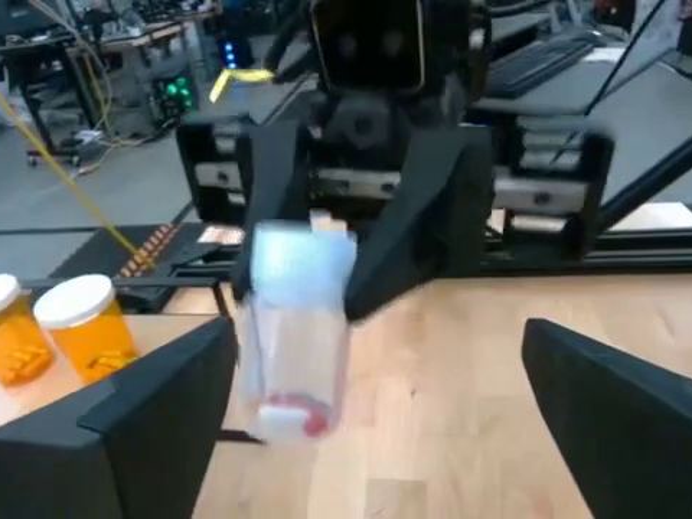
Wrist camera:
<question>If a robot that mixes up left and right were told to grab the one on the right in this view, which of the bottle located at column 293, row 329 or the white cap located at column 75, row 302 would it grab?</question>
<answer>the white cap</answer>
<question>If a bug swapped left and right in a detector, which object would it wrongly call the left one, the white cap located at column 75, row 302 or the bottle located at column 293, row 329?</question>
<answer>the bottle</answer>
